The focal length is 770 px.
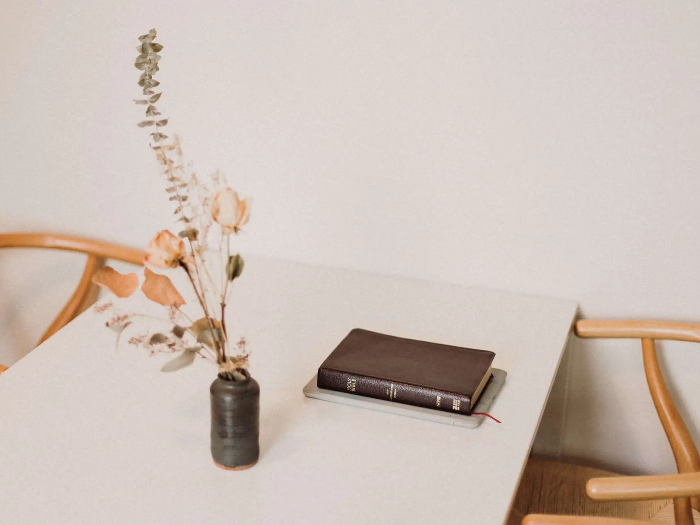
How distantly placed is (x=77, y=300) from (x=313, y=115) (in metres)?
0.79

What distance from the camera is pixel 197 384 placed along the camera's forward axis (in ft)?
4.16

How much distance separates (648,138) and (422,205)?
463 mm

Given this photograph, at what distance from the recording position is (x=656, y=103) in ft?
4.77

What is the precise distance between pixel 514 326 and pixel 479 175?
32 centimetres

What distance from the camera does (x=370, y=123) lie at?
5.37 ft

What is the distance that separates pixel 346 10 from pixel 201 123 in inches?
16.9

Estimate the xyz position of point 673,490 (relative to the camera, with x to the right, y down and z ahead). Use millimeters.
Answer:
(433, 306, 1044)

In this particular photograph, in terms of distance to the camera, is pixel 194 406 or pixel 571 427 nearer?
pixel 194 406

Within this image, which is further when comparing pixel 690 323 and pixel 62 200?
pixel 62 200

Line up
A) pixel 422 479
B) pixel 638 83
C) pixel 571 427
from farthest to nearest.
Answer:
pixel 571 427 > pixel 638 83 > pixel 422 479

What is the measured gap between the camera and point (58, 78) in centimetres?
185

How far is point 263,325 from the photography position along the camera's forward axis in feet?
4.83

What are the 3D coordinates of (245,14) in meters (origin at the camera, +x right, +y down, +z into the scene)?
(-0.22, -0.53, 1.65)

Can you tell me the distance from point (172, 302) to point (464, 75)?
84cm

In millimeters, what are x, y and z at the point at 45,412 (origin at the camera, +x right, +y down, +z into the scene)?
(-464, 228, 1177)

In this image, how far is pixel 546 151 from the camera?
60.7 inches

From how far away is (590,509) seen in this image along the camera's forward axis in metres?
1.46

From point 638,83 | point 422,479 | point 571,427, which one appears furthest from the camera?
point 571,427

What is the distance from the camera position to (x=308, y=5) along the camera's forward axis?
62.9 inches

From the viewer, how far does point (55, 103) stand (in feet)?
6.15

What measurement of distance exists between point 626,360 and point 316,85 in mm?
875
